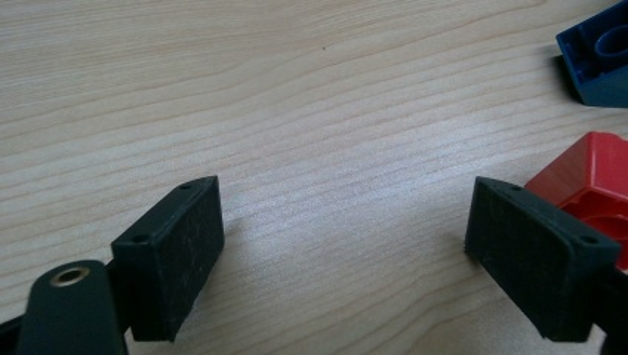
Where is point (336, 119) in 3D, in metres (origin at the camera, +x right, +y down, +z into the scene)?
(0.009, -0.023, 0.127)

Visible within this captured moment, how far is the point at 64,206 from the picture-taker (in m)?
0.11

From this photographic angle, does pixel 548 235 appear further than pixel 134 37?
No

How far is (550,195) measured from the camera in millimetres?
87

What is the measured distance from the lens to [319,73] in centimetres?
13.9

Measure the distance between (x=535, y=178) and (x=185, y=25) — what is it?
0.16 metres

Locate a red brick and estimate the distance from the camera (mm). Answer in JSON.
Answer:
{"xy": [591, 178], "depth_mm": 78}

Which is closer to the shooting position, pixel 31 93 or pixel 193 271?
pixel 193 271

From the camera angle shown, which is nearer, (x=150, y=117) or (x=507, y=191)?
(x=507, y=191)

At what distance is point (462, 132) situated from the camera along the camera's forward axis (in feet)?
0.41

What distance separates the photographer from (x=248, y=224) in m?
0.11

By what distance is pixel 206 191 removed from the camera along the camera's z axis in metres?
0.08

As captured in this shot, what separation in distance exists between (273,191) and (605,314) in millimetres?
88

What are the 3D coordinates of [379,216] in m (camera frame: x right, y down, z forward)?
(0.022, 0.013, 0.107)

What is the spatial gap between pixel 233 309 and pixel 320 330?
0.03m

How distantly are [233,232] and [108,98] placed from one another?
0.08 metres

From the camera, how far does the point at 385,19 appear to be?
0.512 ft

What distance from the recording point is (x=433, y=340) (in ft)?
0.29
